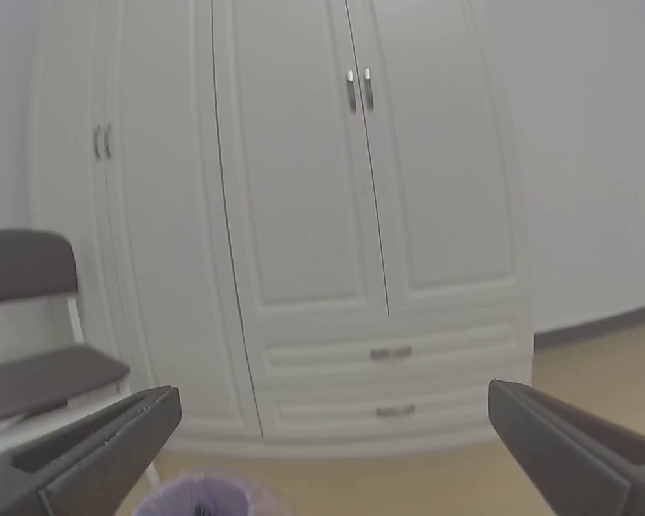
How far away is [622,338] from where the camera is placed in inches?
50.08

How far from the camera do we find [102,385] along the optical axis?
0.64m

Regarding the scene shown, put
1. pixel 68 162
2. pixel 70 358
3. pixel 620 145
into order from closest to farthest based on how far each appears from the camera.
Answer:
pixel 70 358 → pixel 68 162 → pixel 620 145

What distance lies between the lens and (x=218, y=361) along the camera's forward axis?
94.7cm

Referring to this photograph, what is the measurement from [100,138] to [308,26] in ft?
2.39

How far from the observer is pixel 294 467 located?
3.062ft

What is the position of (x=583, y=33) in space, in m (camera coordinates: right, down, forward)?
(1.287, -1.062, 1.148)

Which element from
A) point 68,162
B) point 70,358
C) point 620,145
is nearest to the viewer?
point 70,358

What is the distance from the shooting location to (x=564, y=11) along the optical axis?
1146mm

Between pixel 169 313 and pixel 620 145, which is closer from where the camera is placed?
pixel 169 313

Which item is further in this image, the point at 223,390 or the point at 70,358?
the point at 223,390

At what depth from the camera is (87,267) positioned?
3.166ft

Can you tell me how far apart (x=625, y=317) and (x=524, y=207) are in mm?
1257

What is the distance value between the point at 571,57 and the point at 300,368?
1767 mm

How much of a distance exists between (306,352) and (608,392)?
1.08 metres

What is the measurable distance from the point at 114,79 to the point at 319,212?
2.614 ft

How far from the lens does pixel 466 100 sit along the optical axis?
776mm

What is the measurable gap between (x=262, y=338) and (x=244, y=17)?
0.92 m

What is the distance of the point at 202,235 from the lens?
0.90 meters

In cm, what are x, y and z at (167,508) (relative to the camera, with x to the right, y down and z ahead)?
(-29.8, 49.4, 54.2)

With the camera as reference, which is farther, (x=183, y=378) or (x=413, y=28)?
(x=183, y=378)

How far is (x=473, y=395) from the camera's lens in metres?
0.87

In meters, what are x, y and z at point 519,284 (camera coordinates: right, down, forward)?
(0.526, 0.078, 0.820)
